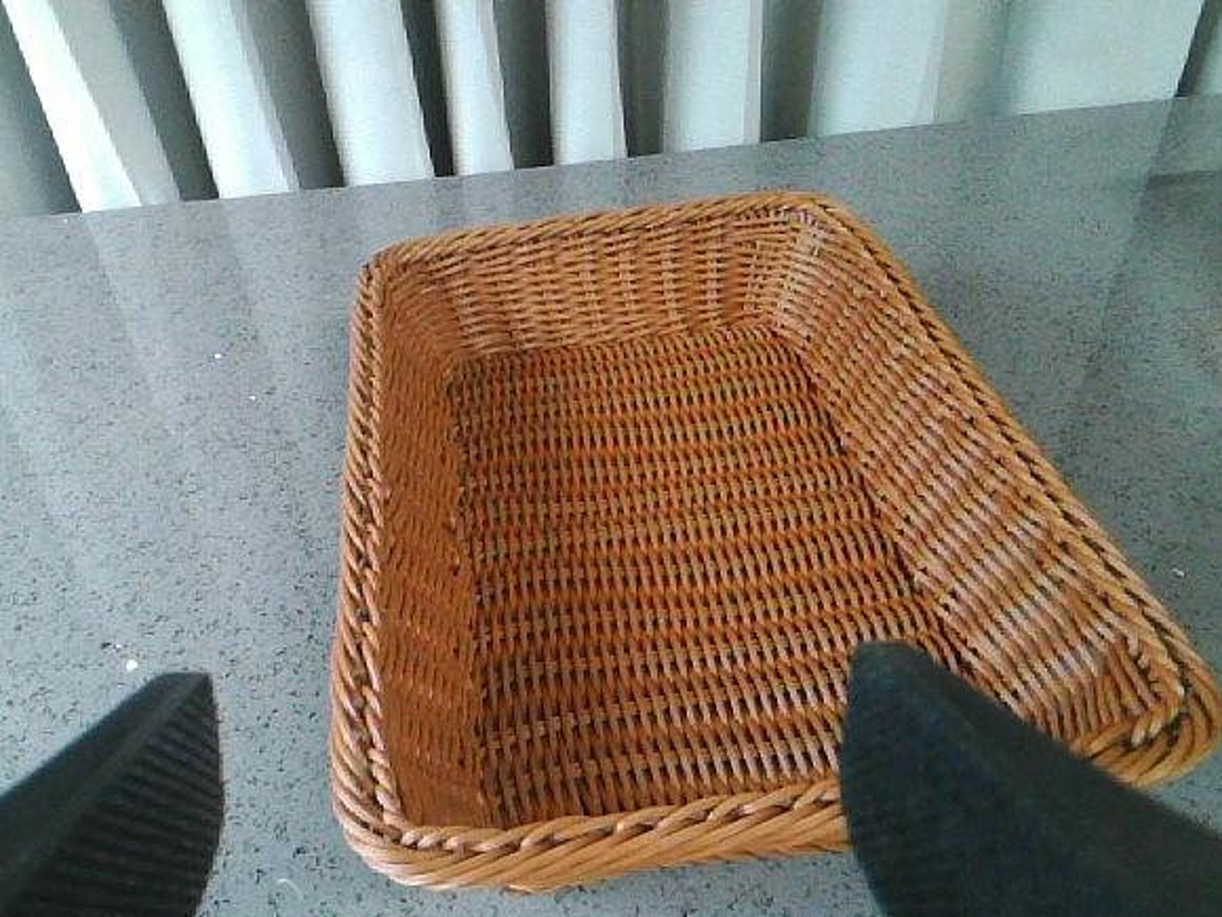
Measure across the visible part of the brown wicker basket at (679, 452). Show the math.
Real size: about 23.8 cm
Edge pixels: (342, 583), (1060, 480)
Apparent size = sqrt((1060 - 342)^2 + (583 - 480)^2) = 725 px
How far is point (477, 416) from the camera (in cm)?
48.1
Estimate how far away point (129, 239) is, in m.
0.667
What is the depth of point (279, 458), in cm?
48.7
